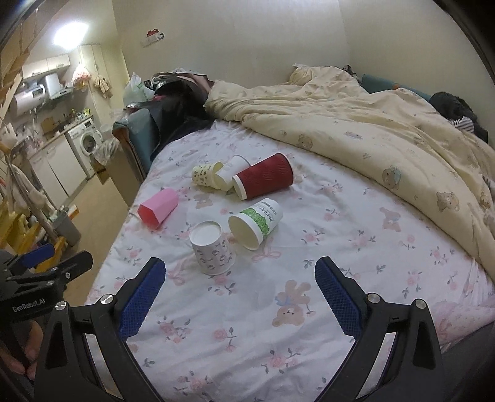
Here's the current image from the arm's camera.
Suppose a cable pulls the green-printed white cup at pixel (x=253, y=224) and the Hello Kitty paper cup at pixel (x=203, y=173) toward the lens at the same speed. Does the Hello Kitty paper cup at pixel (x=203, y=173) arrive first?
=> no
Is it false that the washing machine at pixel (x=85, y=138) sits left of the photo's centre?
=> no
